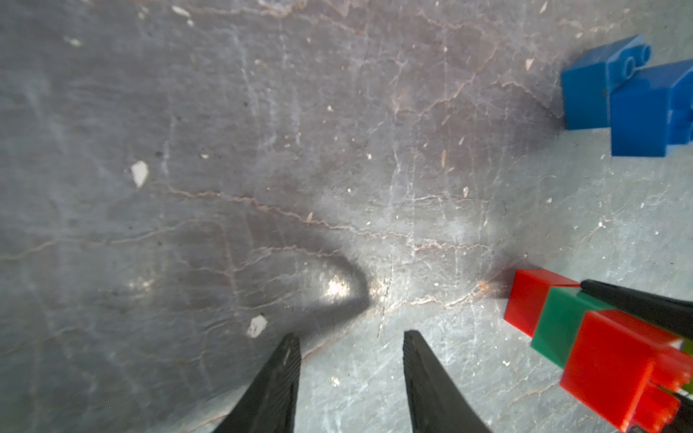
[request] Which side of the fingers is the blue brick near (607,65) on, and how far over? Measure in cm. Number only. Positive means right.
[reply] 12.3
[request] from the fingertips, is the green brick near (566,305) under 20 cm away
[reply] Yes
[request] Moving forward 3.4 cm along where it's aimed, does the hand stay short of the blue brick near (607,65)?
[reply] Yes
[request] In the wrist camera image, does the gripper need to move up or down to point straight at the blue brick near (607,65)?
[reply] up
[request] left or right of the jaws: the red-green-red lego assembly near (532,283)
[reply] right
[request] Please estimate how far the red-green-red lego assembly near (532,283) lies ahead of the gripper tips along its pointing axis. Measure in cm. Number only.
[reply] 4.4
